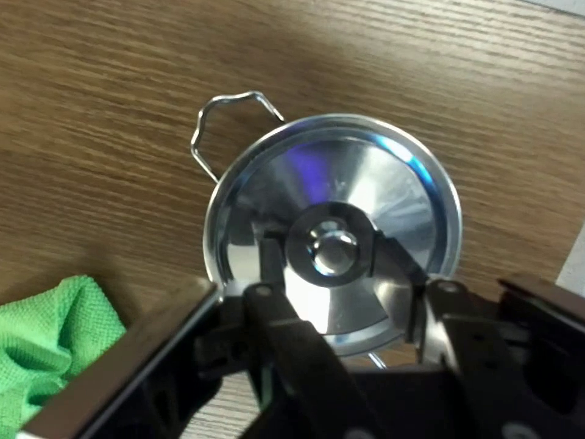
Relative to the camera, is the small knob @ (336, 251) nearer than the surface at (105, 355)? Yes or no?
no
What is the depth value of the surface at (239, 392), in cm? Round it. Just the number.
24
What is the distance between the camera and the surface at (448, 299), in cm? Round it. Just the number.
12
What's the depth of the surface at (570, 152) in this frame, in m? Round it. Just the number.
0.21
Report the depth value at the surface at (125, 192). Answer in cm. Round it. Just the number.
21
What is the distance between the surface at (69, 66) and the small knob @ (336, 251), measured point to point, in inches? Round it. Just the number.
6
